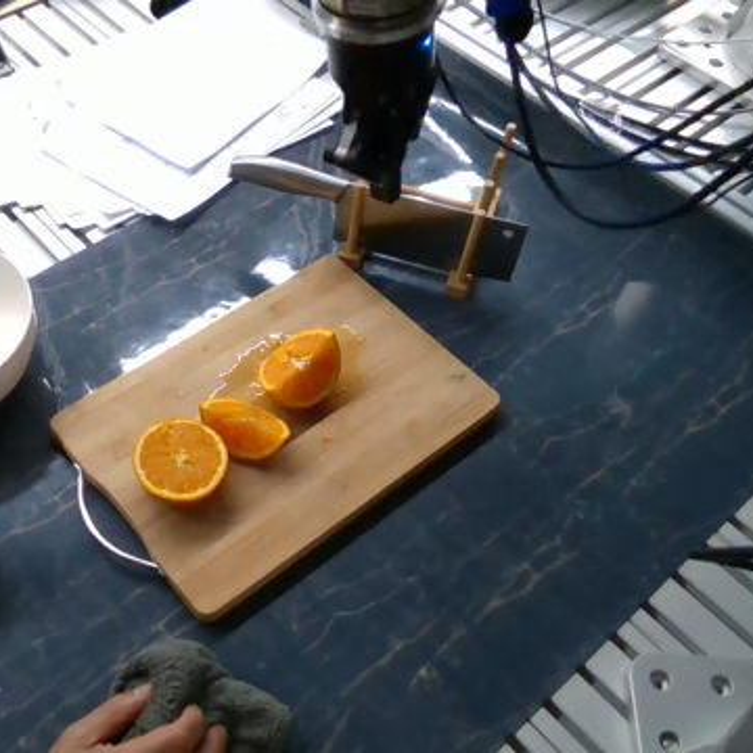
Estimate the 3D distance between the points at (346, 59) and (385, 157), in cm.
9.9
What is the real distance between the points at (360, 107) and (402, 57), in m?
0.048
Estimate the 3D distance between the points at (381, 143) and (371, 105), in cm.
5.2
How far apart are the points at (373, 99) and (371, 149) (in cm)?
6.0
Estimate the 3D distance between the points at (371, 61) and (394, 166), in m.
0.116
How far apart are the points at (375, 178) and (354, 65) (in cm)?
10.1
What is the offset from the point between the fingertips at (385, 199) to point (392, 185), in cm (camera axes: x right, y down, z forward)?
0.2, -0.7, -2.7
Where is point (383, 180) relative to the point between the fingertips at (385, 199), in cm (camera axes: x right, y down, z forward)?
-0.6, -0.9, -3.3
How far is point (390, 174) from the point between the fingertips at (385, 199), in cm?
4.3
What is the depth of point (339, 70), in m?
0.673
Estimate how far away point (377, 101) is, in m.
0.692
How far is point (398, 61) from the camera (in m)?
0.653
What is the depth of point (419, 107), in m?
0.752
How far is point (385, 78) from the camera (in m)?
0.662
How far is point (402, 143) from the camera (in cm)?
75.0
